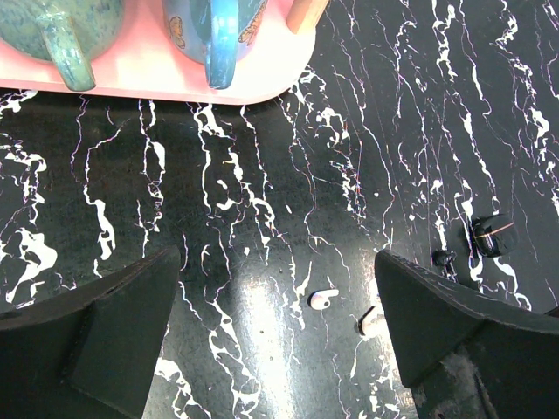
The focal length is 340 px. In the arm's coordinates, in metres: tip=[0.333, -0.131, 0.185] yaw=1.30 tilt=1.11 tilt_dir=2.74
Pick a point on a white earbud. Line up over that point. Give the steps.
White earbud: pixel (320, 297)
Spot straight below the gripper: (227, 273)
Gap right in the image ≈ 0.090 m
Gap up in the image ≈ -0.021 m
Image right, in the arm's axes = (cos(yaw), sin(yaw)) = (cos(1.30), sin(1.30)) = (0.267, 0.964)
Image up, in the arm's axes = (-sin(yaw), cos(yaw)) = (-0.964, 0.267)
Move = gap right × image right + gap up × image up = 0.090 × (0.267, 0.964) + (-0.021) × (-0.964, 0.267) = (0.044, 0.081) m
Goal = tip + move = (0.333, -0.131) + (0.044, 0.081) = (0.377, -0.050) m
Length of the move = √(0.044² + 0.081²) = 0.092 m
Lined up to begin with (within 0.02 m)? 0.092 ≥ 0.02, so no
